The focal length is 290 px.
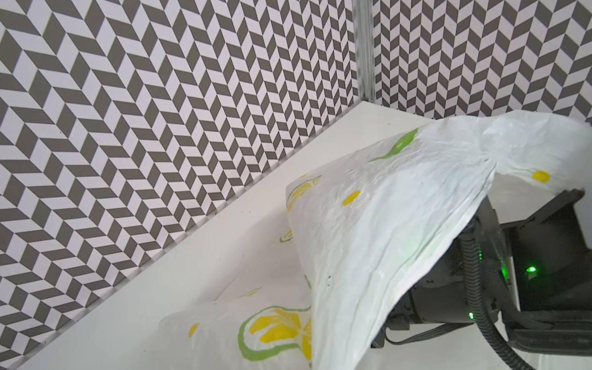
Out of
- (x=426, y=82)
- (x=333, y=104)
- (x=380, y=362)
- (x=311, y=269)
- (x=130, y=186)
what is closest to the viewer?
(x=311, y=269)

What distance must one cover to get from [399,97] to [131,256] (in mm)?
681

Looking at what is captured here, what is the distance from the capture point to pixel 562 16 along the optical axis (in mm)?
463

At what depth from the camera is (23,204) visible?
0.408 m

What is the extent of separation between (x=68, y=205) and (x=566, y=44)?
2.614 feet

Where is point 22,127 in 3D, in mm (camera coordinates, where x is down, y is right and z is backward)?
(-63, -337, -392)

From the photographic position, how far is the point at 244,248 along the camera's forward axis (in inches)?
18.97

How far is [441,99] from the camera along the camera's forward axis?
0.668 metres

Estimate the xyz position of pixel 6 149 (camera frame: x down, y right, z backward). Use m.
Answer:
(-0.037, -0.354, -0.387)

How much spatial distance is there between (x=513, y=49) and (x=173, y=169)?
2.067 ft

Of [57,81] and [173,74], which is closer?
[57,81]

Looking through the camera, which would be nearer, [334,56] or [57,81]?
[57,81]

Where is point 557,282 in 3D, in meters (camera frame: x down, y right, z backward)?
(0.053, 0.155, -0.157)

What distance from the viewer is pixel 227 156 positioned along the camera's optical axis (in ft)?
1.941

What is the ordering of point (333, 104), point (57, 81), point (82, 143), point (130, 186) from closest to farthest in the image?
point (57, 81) → point (82, 143) → point (130, 186) → point (333, 104)

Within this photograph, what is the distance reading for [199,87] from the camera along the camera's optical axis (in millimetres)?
521

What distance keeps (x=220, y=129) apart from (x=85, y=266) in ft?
1.025

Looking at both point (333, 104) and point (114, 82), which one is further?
point (333, 104)

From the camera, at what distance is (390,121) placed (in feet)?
2.172

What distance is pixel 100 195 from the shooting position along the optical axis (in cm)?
46.5

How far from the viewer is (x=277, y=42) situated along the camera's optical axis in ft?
1.954

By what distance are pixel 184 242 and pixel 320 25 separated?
1.620ft

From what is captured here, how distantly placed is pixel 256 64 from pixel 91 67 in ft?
0.859
